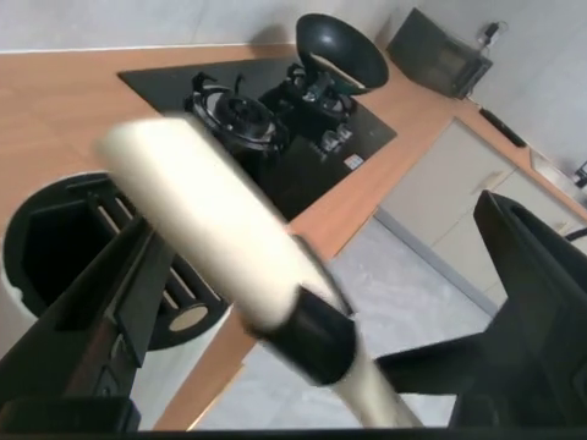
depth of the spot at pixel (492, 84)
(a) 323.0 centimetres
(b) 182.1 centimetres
b
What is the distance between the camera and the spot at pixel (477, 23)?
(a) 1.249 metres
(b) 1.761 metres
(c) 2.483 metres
b
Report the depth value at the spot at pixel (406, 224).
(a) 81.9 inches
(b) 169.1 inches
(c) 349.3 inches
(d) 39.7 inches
a
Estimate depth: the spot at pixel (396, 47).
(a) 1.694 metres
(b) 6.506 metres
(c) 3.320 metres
a
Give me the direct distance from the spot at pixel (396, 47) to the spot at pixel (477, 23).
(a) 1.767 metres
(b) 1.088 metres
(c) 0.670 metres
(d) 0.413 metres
d
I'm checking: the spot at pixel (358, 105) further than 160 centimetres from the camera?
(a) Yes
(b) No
b
